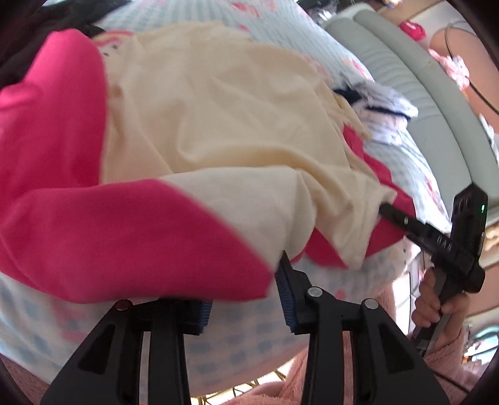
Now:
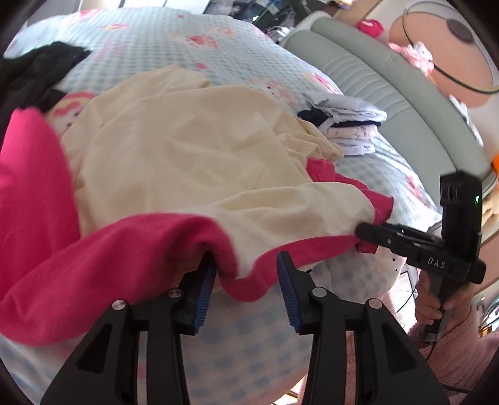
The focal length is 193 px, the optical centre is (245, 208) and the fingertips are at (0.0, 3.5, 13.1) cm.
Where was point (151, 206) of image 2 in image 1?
[187, 130]
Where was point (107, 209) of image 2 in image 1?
[140, 125]
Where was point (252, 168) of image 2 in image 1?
[290, 120]
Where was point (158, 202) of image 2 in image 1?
[195, 128]
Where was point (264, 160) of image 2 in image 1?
[303, 116]
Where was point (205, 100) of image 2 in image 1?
[250, 52]
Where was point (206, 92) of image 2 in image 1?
[251, 45]
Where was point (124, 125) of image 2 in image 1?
[167, 58]
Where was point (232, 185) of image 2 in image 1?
[269, 131]
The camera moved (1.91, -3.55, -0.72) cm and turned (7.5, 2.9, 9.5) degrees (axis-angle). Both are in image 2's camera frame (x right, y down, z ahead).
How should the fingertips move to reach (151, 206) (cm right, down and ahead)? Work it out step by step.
In image 1: (187, 130)
Lens distortion: too large to triangulate
Depth ~ 14.6 cm
Right of the camera ~ -7.8 cm
Down from the camera ~ -0.2 cm
From the fingertips = (right, down, depth) - fingertips = (-7.8, -0.2, 14.6) - (0.0, 3.5, 13.1) = (-7.8, -3.7, 1.5) cm
Would closing now pinch that exact spot? no
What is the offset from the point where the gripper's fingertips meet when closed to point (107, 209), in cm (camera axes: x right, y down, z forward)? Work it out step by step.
In image 1: (140, 125)
Lens distortion: too large to triangulate
Depth ~ 12.0 cm
Right of the camera ~ -10.6 cm
Down from the camera ~ 0.1 cm
From the fingertips = (right, down, depth) - fingertips = (-10.6, 0.1, 12.0) - (0.0, 3.5, 13.1) = (-10.6, -3.4, -1.1) cm
Would closing now pinch that exact spot? no
